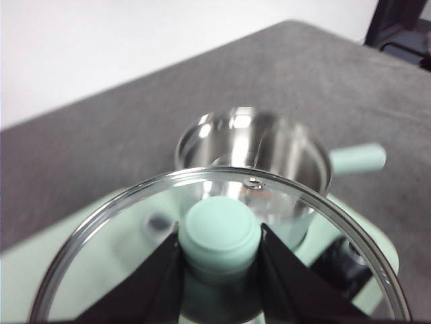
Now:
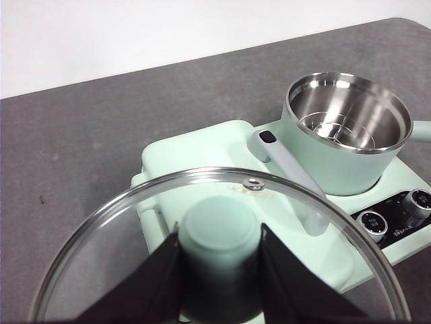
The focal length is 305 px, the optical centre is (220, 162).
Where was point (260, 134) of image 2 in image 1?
[148, 220]
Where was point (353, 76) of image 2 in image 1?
[253, 108]
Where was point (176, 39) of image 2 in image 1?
[38, 85]
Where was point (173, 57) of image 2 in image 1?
[40, 107]
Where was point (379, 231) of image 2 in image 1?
hidden
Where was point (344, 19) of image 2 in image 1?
[236, 31]
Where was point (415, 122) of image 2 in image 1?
[332, 152]
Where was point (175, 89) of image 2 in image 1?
[46, 150]
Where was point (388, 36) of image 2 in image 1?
[283, 41]
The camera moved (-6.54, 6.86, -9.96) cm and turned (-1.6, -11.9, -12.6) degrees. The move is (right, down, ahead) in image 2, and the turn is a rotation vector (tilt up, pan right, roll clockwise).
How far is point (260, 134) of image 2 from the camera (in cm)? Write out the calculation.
Same point in image 1: (148, 220)
Lens distortion: small
Without the rotation = (148, 220) rotated by (1.6, 11.9, 12.6) degrees = (203, 200)
Disparity in y = 200 - 134 = 66 px
Pixels from centre = 200 - 162 = 38 px
Depth = (focal length · move down - pixels from centre · move ahead) / disparity = (305 · 6.86 - 38 · (-9.96)) / 66 = (2092.3 - (-378.48)) / 66 = 2470.78 / 66 = 37.4 cm
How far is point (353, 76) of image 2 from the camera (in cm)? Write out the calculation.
Same point in image 1: (253, 108)
Lens distortion: small
Without the rotation = (253, 108) rotated by (1.6, 11.9, 12.6) degrees = (332, 112)
Disparity in y = 112 - 76 = 36 px
Pixels from centre = 112 - 162 = -50 px
Depth = (focal length · move down - pixels from centre · move ahead) / disparity = (305 · 6.86 - (-50) · (-9.96)) / 36 = (2092.3 - 498) / 36 = 1594.3 / 36 = 44.3 cm
